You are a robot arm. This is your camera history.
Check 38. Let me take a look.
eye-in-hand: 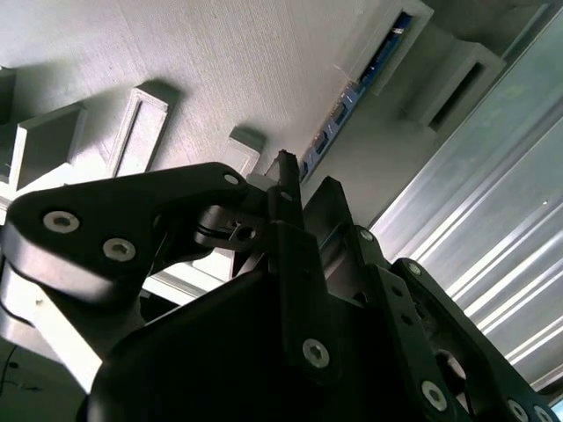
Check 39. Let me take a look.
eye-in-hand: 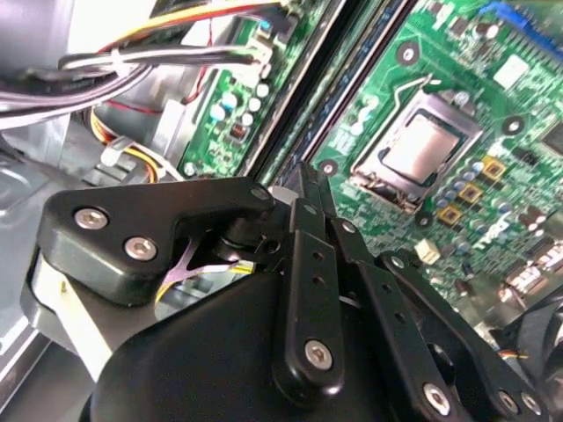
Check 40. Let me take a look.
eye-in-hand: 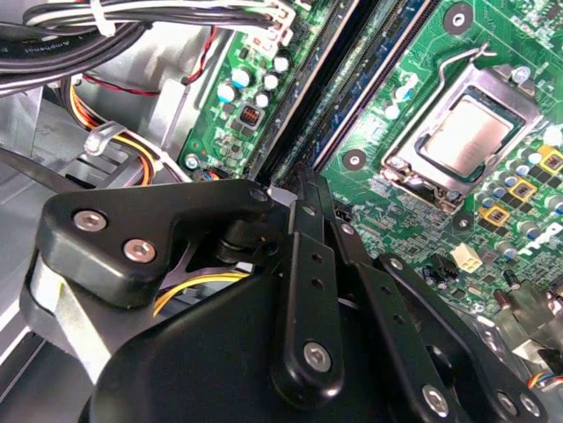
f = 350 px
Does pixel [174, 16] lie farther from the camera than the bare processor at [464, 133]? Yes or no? No.
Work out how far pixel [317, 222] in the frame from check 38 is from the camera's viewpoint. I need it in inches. Roughly 6.0 inches.
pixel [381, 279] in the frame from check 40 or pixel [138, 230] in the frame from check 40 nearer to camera Pixel [138, 230] in the frame from check 40.
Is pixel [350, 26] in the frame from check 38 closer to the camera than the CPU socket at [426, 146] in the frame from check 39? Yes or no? Yes.
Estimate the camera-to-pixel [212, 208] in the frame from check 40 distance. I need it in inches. Roughly 4.0 inches.
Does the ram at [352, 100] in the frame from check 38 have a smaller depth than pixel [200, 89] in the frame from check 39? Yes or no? Yes.
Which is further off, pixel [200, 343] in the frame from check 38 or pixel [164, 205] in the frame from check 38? Pixel [164, 205] in the frame from check 38.
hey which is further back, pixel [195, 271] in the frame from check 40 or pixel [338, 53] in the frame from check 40 Pixel [338, 53] in the frame from check 40.
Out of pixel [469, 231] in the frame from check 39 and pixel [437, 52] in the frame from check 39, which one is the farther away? Pixel [469, 231] in the frame from check 39.
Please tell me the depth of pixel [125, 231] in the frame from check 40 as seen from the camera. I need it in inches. Roughly 3.0 inches.
